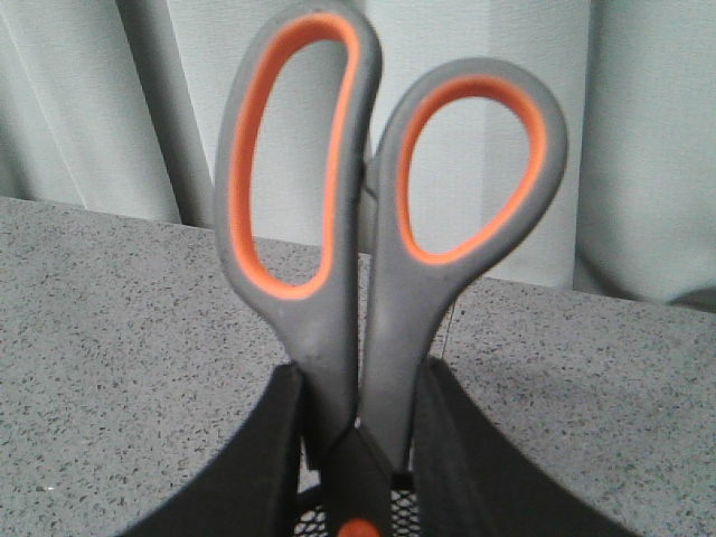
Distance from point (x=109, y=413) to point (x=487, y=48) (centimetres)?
~26.0 centimeters

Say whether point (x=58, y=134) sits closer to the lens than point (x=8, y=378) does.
no

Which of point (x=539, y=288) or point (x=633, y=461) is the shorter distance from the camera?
point (x=633, y=461)

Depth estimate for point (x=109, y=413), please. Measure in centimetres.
~27.5 centimeters

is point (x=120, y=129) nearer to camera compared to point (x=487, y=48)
no

